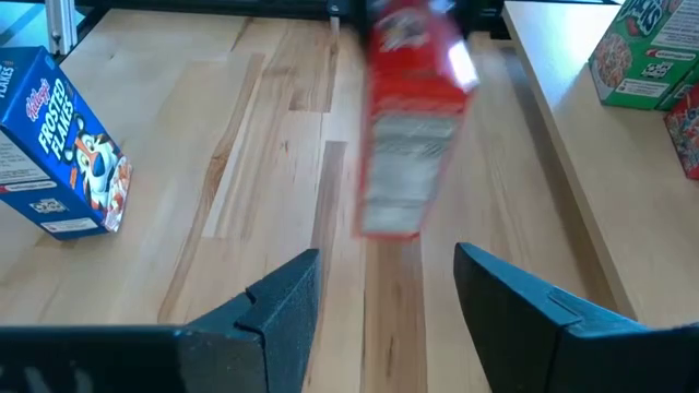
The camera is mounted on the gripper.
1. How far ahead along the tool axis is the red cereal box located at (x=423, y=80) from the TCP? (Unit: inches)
about 2.0 in
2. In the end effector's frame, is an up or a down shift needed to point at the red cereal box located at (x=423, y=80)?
up
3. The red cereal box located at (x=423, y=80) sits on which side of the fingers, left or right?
right
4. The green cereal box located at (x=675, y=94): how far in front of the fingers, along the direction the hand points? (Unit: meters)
about 0.212 m
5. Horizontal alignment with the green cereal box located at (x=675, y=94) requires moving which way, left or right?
right
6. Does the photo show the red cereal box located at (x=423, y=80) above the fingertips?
yes
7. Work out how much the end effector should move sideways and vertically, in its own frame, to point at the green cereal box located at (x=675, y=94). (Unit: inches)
10.1 in right and 1.3 in up
